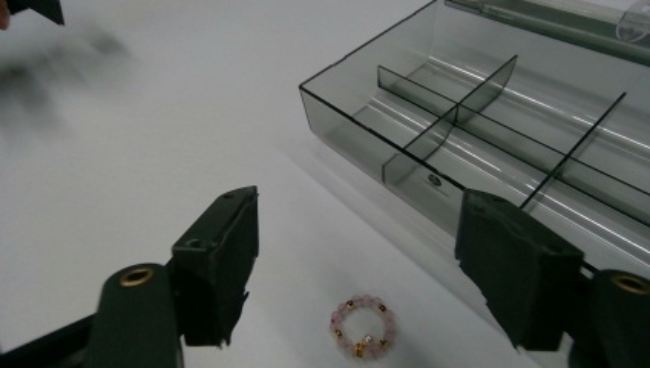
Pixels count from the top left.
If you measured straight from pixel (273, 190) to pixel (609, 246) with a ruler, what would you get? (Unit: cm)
16.6
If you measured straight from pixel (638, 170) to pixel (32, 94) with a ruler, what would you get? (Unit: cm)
46.4
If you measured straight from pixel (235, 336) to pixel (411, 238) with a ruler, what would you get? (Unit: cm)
9.5
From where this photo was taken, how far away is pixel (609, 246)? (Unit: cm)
14.7
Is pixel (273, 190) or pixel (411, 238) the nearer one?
pixel (411, 238)
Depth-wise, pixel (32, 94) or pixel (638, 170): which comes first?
pixel (638, 170)
